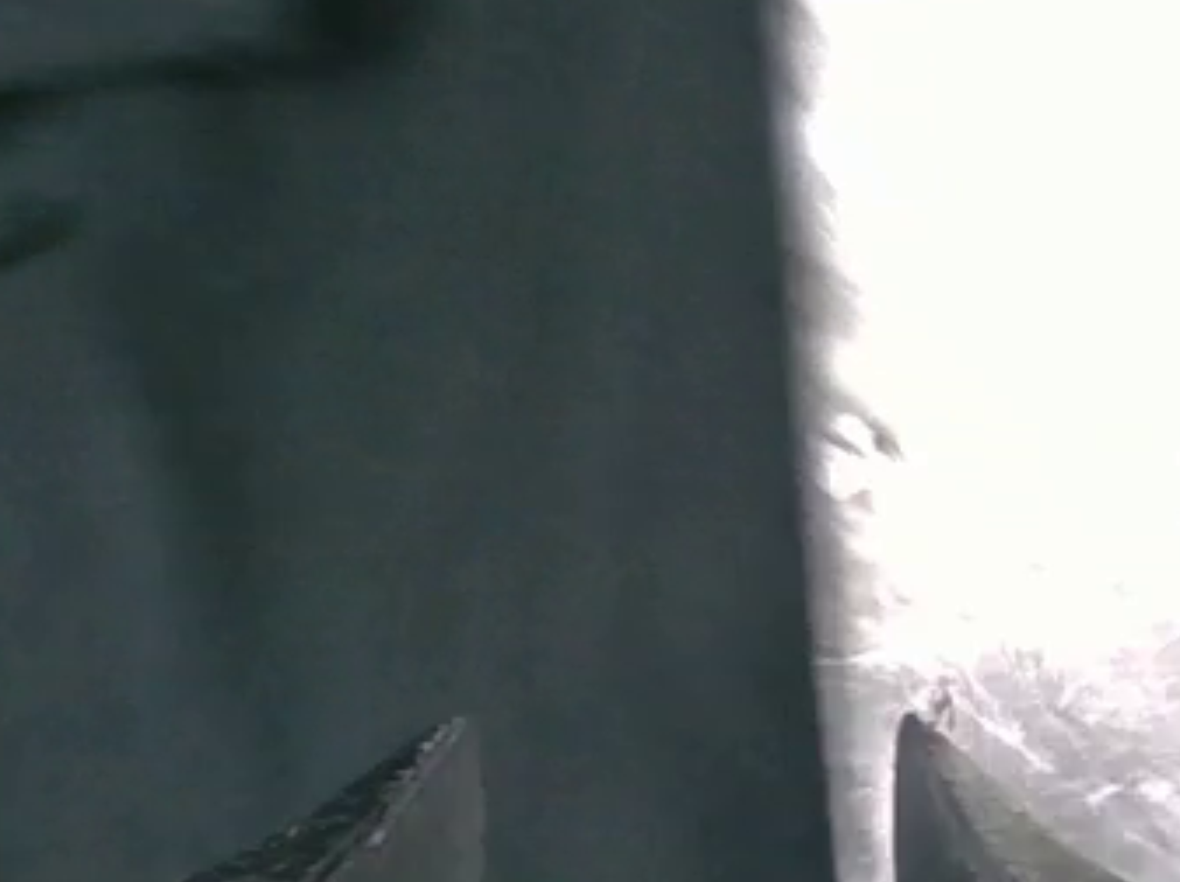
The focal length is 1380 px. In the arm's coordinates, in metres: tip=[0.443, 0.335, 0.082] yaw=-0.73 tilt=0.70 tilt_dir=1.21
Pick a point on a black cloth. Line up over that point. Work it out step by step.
Black cloth: pixel (148, 390)
Where the gripper would land: (797, 637)
Offset right in the picture: about -0.104 m
Offset up in the picture: about 0.033 m
Picture right, in the arm's axes = (cos(yaw), sin(yaw)) = (cos(-0.73), sin(-0.73)) = (0.745, -0.667)
Picture up, in the arm's axes = (-sin(yaw), cos(yaw)) = (0.667, 0.745)
Move = offset right * picture right + offset up * picture up = -0.104 * (0.745, -0.667) + 0.033 * (0.667, 0.745) = (-0.055, 0.094) m
Goal = tip + move = (0.443, 0.335) + (-0.055, 0.094) = (0.388, 0.429) m
Distance to move = sqrt((-0.055)^2 + 0.094^2) = 0.109 m
Lined up before moving (within 0.02 m)? 0.109 >= 0.02, so no
